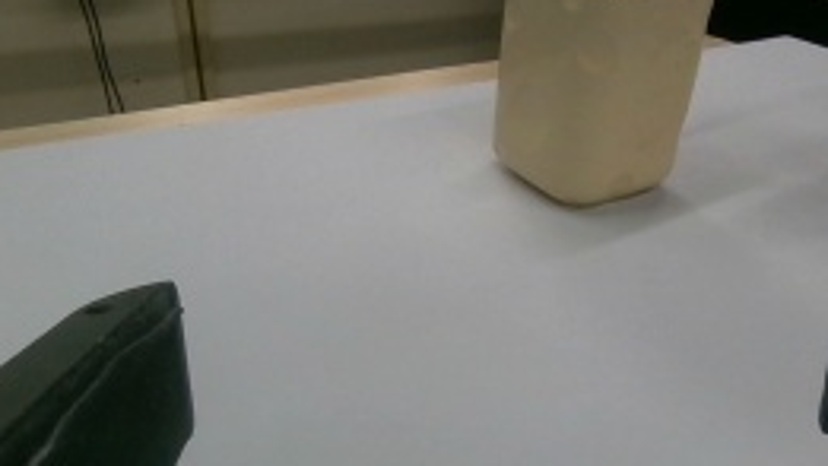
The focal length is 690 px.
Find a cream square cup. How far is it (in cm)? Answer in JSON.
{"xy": [598, 52], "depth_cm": 30.9}
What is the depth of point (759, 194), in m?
0.385
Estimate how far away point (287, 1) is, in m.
1.521
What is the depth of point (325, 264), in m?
0.303
